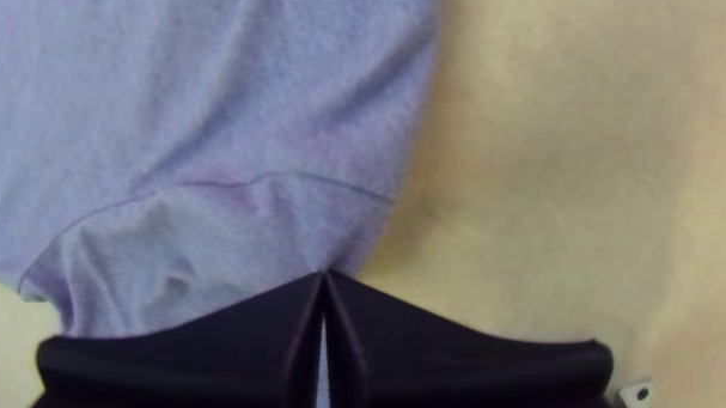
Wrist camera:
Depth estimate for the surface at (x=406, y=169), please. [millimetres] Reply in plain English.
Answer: Close to 147 mm.
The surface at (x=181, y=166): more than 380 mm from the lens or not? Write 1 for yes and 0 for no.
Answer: 0
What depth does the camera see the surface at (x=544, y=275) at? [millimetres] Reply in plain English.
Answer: 163 mm, roughly.
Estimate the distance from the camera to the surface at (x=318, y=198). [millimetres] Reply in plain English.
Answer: Estimated at 139 mm.
